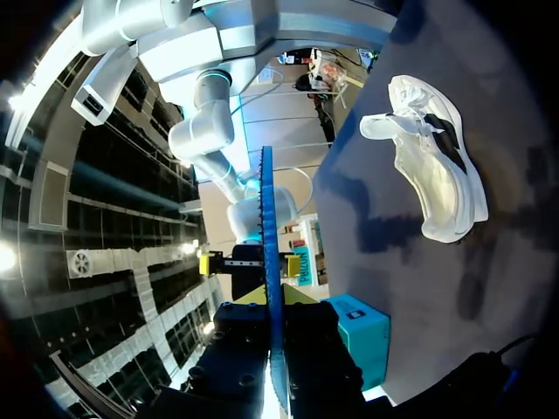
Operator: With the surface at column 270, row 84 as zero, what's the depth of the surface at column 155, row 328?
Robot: About 0.84 m.
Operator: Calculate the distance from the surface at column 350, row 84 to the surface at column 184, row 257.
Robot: About 6.43 m.
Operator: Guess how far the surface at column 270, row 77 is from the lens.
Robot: About 2.34 m.
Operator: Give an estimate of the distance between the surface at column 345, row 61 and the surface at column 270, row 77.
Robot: About 1.34 m.
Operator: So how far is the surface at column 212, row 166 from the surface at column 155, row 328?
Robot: About 5.09 m.
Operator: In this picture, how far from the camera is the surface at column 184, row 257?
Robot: About 5.64 m.
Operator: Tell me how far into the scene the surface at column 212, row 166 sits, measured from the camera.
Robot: About 0.53 m.
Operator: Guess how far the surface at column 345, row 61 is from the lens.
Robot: About 1.44 m.
